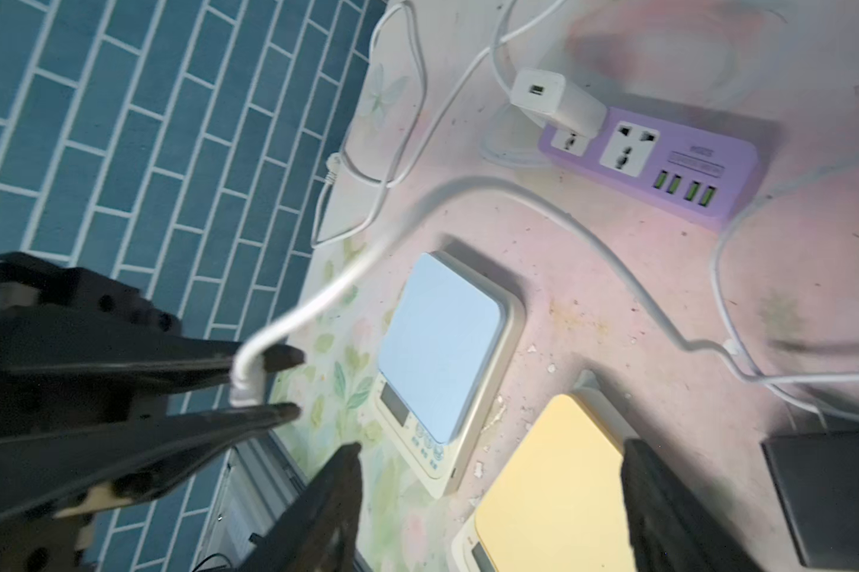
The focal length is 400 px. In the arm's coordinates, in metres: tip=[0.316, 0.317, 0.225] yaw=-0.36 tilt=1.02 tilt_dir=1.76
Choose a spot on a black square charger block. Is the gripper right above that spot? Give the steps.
Black square charger block: at (849, 523)
Going straight down, the gripper lands at: (705, 416)
Offset right in the picture ≈ 0.058 m
Offset up in the picture ≈ -0.039 m
Picture right, in the arm's axes = (cos(yaw), sin(yaw)) = (cos(-0.36), sin(-0.36)) = (0.936, -0.352)
Picture up, in the arm's axes = (-sin(yaw), cos(yaw)) = (0.352, 0.936)
Move = offset right × picture right + offset up × picture up = 0.058 × (0.936, -0.352) + (-0.039) × (0.352, 0.936) = (0.041, -0.057) m
Target = tip + move = (0.316, 0.317) + (0.041, -0.057) = (0.357, 0.260) m
Length of the move = √(0.041² + (-0.057)²) = 0.070 m
Lined up (within 0.02 m)? 0.070 ≥ 0.02, so no
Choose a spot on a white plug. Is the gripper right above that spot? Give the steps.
White plug: at (549, 97)
Going straight down, the gripper lands at: (705, 416)
Offset right in the picture ≈ -0.045 m
Offset up in the picture ≈ 0.189 m
Picture right, in the arm's axes = (cos(yaw), sin(yaw)) = (cos(-0.36), sin(-0.36)) = (0.936, -0.352)
Picture up, in the arm's axes = (-sin(yaw), cos(yaw)) = (0.352, 0.936)
Move = offset right × picture right + offset up × picture up = -0.045 × (0.936, -0.352) + 0.189 × (0.352, 0.936) = (0.024, 0.193) m
Target = tip + move = (0.316, 0.317) + (0.024, 0.193) = (0.340, 0.510) m
Length of the move = √(0.024² + 0.193²) = 0.194 m
Lined up (within 0.02 m)? 0.194 ≥ 0.02, so no
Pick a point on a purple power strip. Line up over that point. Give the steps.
Purple power strip: at (691, 171)
Going straight down, the gripper lands at: (705, 416)
Offset right in the picture ≈ 0.022 m (measured parallel to the ground, though from here the point appears left of the landing spot)
Offset up in the picture ≈ 0.138 m
Picture right, in the arm's axes = (cos(yaw), sin(yaw)) = (cos(-0.36), sin(-0.36)) = (0.936, -0.352)
Picture up, in the arm's axes = (-sin(yaw), cos(yaw)) = (0.352, 0.936)
Move = offset right × picture right + offset up × picture up = 0.022 × (0.936, -0.352) + 0.138 × (0.352, 0.936) = (0.069, 0.121) m
Target = tip + move = (0.316, 0.317) + (0.069, 0.121) = (0.385, 0.438) m
Length of the move = √(0.069² + 0.121²) = 0.139 m
Lined up already (within 0.02 m)? 0.139 ≥ 0.02, so no
